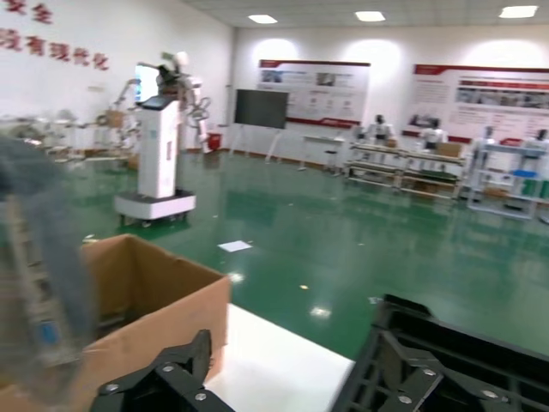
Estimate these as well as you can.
Can you tell me whether the spot at pixel (449, 77) or the box at (164, 296) is closer to the camera?
Answer:
The box at (164, 296).
Identify the one closer to the camera: the spot at pixel (256, 245) or the spot at pixel (502, 202).
Answer:
The spot at pixel (256, 245).
Is the spot at pixel (381, 40) more than 300 centimetres from where the picture was taken? Write 1 for yes and 0 for no.
Answer:
1
